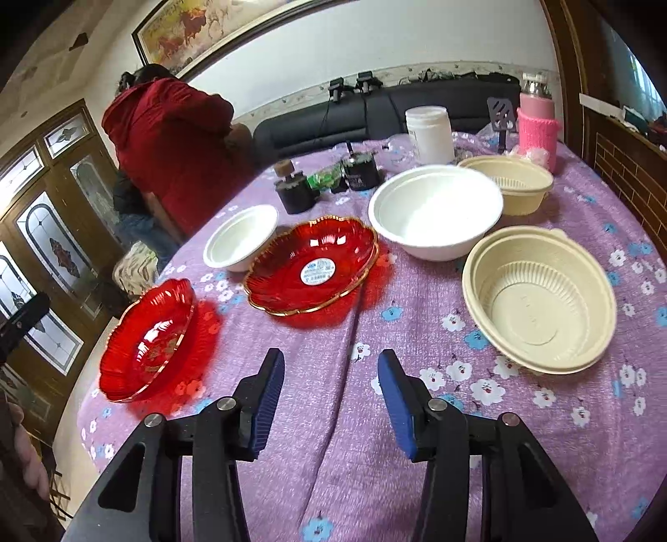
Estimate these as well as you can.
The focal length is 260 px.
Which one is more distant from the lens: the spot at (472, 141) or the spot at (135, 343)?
the spot at (472, 141)
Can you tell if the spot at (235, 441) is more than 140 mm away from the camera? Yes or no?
no
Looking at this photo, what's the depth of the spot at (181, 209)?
approx. 839 mm
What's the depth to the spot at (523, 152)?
approx. 300 mm
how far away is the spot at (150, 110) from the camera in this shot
approx. 530 mm
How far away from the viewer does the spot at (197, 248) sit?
approx. 475 mm
